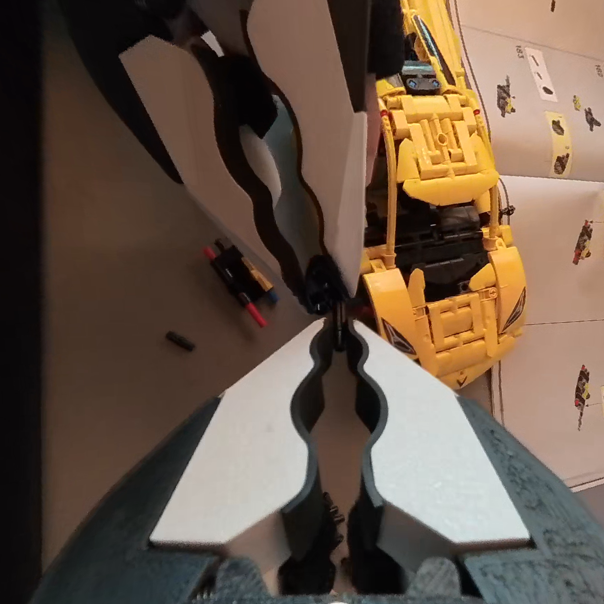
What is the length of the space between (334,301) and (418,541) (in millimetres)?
108

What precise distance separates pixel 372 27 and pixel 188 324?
0.549 ft

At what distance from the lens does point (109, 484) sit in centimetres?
20.6

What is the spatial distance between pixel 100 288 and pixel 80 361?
41 millimetres

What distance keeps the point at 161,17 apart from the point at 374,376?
128 millimetres

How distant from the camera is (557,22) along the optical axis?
371 millimetres

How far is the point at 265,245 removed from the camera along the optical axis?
0.150 m

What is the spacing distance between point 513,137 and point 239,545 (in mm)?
346

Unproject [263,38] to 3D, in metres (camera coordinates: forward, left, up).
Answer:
(0.128, 0.010, 0.074)

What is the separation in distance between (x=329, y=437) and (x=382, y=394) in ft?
0.537

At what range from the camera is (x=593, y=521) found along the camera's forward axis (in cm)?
5.6

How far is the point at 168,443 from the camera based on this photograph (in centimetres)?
8.2

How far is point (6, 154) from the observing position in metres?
0.220

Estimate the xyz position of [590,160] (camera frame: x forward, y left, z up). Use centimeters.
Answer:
(32.8, -24.9, 11.9)

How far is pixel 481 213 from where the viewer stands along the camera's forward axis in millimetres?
260

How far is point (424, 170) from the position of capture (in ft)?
0.722

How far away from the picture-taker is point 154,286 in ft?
0.776

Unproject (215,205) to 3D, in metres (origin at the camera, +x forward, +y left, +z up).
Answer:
(0.150, 0.029, 0.032)
